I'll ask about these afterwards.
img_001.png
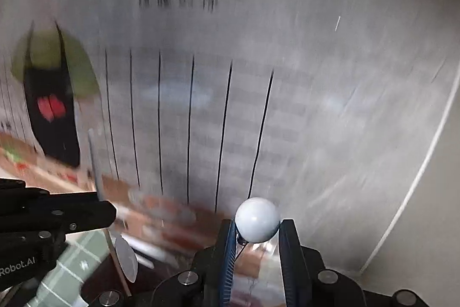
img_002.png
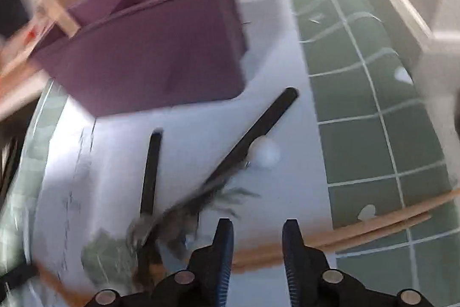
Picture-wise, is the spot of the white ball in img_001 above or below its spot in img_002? below
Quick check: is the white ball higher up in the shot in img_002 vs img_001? yes
